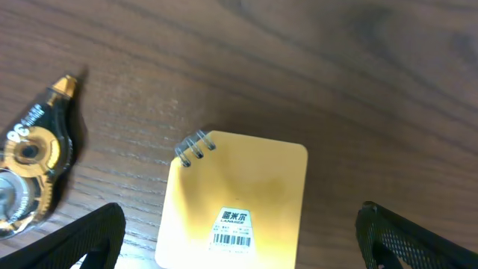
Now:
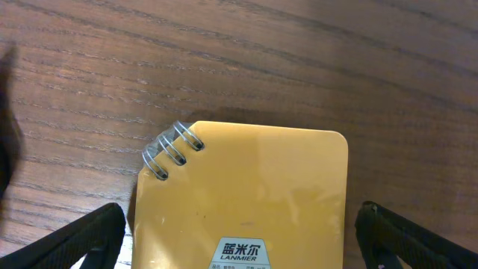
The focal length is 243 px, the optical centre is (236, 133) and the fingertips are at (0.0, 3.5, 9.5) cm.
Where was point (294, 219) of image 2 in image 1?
[270, 199]
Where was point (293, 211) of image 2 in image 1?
[270, 193]
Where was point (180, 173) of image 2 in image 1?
[198, 163]
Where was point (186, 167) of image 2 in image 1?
[203, 159]
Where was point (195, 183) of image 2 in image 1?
[208, 170]
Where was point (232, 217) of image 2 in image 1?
[230, 195]
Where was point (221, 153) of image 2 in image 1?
[226, 153]
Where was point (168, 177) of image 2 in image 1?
[190, 165]
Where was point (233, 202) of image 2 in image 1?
[231, 185]
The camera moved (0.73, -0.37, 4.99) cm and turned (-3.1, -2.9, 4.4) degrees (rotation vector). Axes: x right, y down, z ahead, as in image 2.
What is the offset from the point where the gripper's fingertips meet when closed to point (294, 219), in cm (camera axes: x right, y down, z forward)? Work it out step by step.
Match in image 1: (270, 199)
Lens distortion: small
Corrected for the turn = (270, 199) rotated by (3.1, 2.9, -4.4) degrees = (287, 182)
Shift in y = 182 - 219 = -37 px
Pixels from centre = 182 - 133 = 49 px
Depth = (focal length * move down - pixels from centre * move ahead) / shift = (243 * (-0.37) - 49 * 4.99) / (-37) = (-89.91 - 244.51) / (-37) = -334.42 / (-37) = 9.0 cm
Right of the camera = (x - centre x) * depth / focal length = (294 - 236) * 9.0 / 243 = 2.1 cm
Down from the camera = (y - centre y) * depth / focal length = (219 - 133) * 9.0 / 243 = 3.2 cm
Offset = (right, down, depth) - fingertips = (2.1, 3.2, 9.0) - (0.0, 3.5, 9.5) = (2.1, -0.3, -0.5) cm
If I closed now, would that point be between the fingertips? maybe
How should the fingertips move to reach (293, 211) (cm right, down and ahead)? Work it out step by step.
Match in image 1: (270, 193)
Lens distortion: small
Corrected for the turn = (270, 193) rotated by (3.1, 2.9, -4.4) degrees = (286, 176)
Shift in y = 176 - 211 = -35 px
Pixels from centre = 176 - 133 = 43 px
Depth = (focal length * move down - pixels from centre * move ahead) / shift = (243 * (-0.37) - 43 * 4.99) / (-35) = (-89.91 - 214.57) / (-35) = -304.48 / (-35) = 8.7 cm
Right of the camera = (x - centre x) * depth / focal length = (293 - 236) * 8.7 / 243 = 2.0 cm
Down from the camera = (y - centre y) * depth / focal length = (211 - 133) * 8.7 / 243 = 2.8 cm
Offset = (right, down, depth) - fingertips = (2.0, 2.8, 8.7) - (0.0, 3.5, 9.5) = (2.0, -0.7, -0.8) cm
If I closed now, would that point be between the fingertips? maybe
